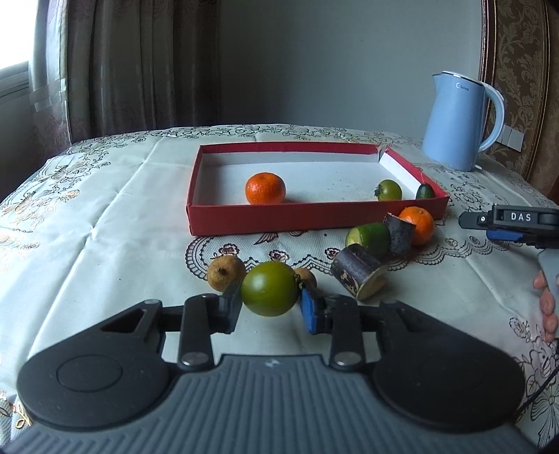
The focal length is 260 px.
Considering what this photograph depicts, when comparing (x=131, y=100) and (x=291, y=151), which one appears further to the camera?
(x=131, y=100)

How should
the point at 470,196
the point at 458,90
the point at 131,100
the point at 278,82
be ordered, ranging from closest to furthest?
the point at 470,196, the point at 458,90, the point at 131,100, the point at 278,82

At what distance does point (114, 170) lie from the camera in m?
0.372

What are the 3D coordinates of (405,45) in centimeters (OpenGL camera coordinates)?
(57.4, 75.8, -82.2)

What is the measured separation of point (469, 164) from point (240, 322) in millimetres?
632

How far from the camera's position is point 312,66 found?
101.5 centimetres

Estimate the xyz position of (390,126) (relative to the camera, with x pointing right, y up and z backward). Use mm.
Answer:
(531, 428, -1034)

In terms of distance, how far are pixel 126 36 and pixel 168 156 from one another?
0.573 metres

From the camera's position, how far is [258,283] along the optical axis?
129 millimetres

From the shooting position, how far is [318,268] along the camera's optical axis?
220 millimetres

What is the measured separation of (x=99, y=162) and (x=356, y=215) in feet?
1.496

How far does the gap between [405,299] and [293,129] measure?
51.0cm

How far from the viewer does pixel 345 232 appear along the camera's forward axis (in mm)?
266

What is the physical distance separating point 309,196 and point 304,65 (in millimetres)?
980

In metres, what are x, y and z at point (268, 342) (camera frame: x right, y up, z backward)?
(-0.002, -0.079, -0.156)

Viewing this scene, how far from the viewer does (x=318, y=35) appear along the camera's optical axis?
0.930 metres

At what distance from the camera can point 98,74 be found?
525 mm

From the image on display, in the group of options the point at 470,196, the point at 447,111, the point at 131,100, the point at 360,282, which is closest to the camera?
the point at 360,282

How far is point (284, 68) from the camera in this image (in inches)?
41.60

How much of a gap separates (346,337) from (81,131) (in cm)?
79.5

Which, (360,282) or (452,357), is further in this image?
(360,282)

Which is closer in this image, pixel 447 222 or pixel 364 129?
pixel 447 222

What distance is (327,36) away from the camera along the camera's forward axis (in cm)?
92.0
